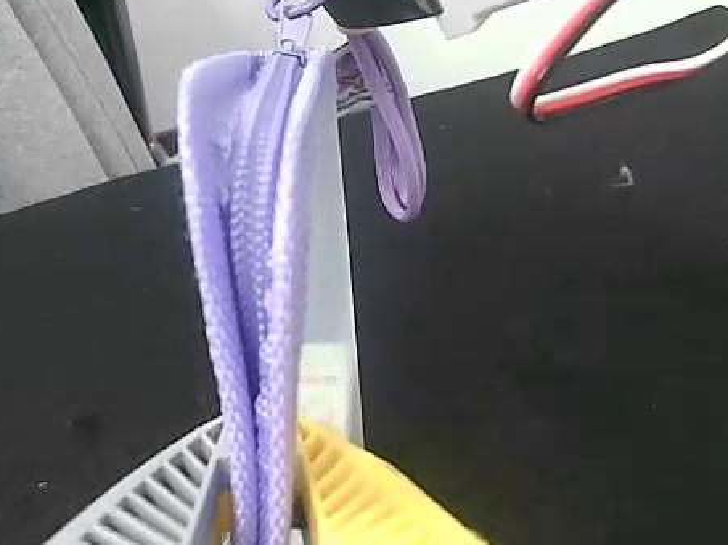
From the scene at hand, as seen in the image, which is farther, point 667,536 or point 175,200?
point 175,200

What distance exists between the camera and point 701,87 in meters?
0.51

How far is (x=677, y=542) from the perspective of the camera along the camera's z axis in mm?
244

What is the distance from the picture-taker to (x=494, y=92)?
1.690ft

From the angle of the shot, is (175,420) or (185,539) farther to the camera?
(175,420)

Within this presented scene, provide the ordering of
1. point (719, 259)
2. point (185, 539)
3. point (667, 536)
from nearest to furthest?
point (185, 539)
point (667, 536)
point (719, 259)

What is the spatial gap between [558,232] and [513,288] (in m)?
0.06

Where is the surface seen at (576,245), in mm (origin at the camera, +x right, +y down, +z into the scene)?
(110, -14, 383)

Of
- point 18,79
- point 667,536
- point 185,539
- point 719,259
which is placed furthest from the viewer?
point 18,79

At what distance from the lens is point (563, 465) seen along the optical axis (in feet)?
0.89

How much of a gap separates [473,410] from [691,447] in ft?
0.27

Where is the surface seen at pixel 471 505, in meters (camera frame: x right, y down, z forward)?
(0.039, 0.084, 0.259)

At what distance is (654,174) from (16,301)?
14.09 inches

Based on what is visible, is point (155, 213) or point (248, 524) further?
point (155, 213)

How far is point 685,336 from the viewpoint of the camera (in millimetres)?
323

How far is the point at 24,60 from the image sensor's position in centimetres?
57.5

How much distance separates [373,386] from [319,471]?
193 mm

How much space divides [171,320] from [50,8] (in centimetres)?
35.7

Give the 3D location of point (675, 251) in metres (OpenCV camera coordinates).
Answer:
(0.157, -0.010, 0.372)

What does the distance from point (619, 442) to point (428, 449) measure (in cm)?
7.3

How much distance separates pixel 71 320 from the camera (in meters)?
0.36

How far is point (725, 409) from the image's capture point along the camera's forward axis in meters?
0.29

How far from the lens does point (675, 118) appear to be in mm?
478
